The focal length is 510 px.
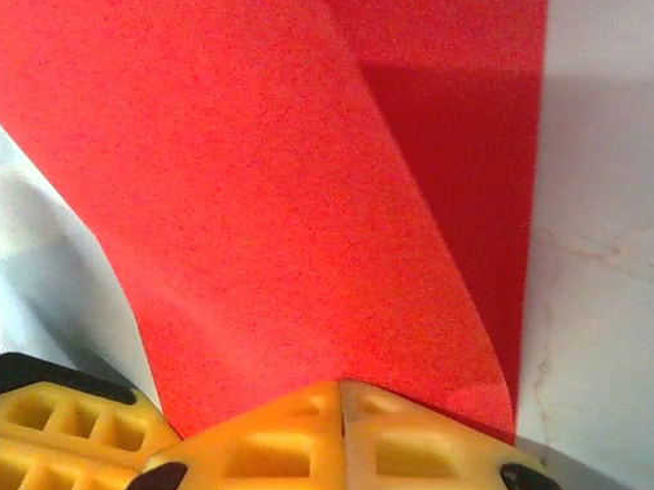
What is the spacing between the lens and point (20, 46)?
11.5 centimetres

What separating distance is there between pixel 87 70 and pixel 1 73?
0.129 ft

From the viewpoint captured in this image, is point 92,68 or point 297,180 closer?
point 297,180

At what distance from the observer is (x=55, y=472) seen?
124 mm

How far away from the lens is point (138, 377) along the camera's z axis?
0.151 m

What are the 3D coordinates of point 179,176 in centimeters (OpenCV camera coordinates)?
(-2.8, -1.3, 9.7)

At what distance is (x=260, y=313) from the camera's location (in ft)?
0.323

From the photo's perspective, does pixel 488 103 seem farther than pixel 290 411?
No

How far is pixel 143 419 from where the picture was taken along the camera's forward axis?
0.146 m

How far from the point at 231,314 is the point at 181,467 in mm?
42

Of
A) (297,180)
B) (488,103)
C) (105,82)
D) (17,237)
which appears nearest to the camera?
(488,103)

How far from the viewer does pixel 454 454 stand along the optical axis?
0.226 ft

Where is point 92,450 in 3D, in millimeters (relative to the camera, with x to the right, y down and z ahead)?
(-60, 52, 132)

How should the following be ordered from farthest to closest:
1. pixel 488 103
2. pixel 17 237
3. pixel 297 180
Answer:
pixel 17 237 → pixel 297 180 → pixel 488 103

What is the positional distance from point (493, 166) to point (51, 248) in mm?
142

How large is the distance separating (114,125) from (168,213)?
0.021m

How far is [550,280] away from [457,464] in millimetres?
27

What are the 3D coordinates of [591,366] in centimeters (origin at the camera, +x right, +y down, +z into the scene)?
(3.3, 1.5, 6.2)

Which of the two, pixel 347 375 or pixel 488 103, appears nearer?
pixel 488 103

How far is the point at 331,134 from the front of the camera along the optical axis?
7.2 cm

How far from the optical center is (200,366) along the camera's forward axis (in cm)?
12.2

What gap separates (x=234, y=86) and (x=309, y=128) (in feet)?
0.052

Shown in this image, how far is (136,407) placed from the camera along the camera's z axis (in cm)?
14.8
